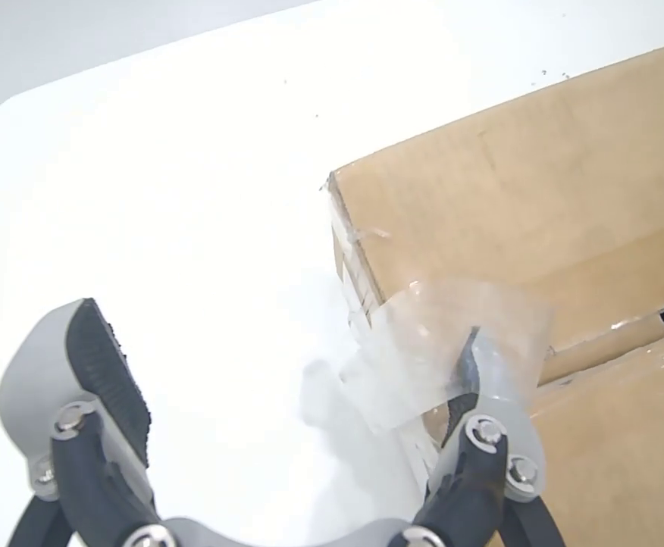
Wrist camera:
Quick one: the point at x=656, y=541 nearer the lens than the point at x=64, y=331? -> no
What's the as-the-crow-flies distance from the point at x=656, y=541 to the point at x=64, y=331? Tell me briefly. -> Just about 23 centimeters.
Compare the depth of the point at x=380, y=329 and the point at x=453, y=360; which is closer to the camera? Answer in a sentence. -> The point at x=453, y=360 is closest.
In the actual world, the point at x=93, y=349 is how far from the point at x=555, y=436? Tell me briefly. -> Looks like 17 centimeters.
